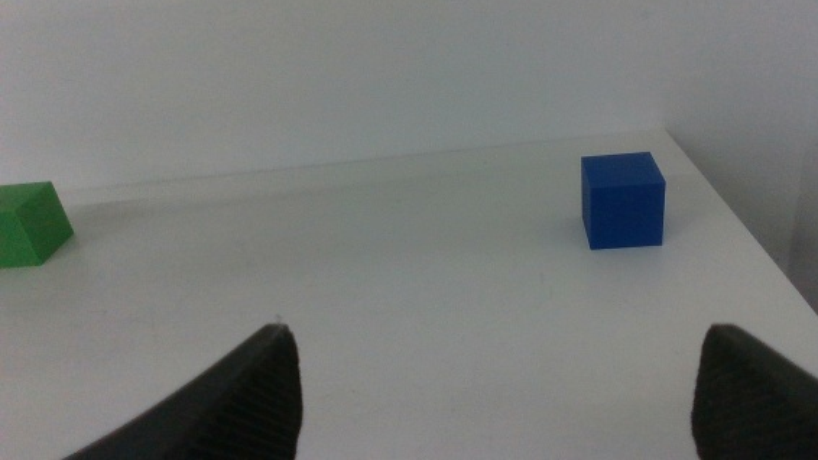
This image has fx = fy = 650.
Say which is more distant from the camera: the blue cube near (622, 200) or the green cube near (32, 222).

the green cube

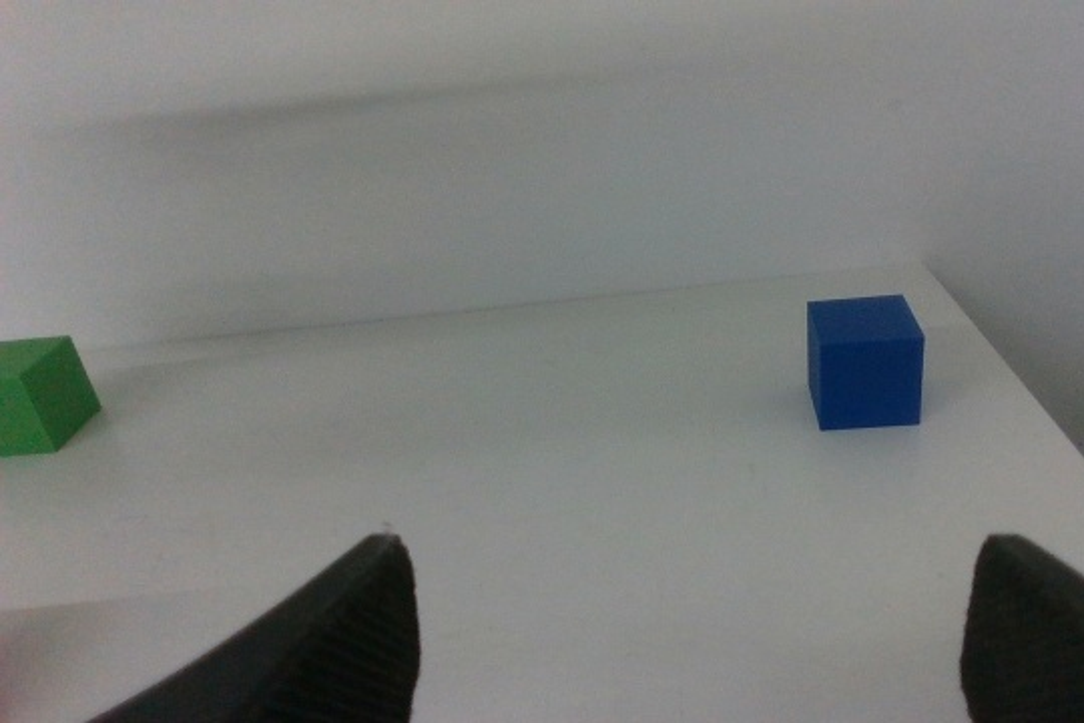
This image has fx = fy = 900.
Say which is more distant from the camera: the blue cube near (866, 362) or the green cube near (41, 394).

the green cube

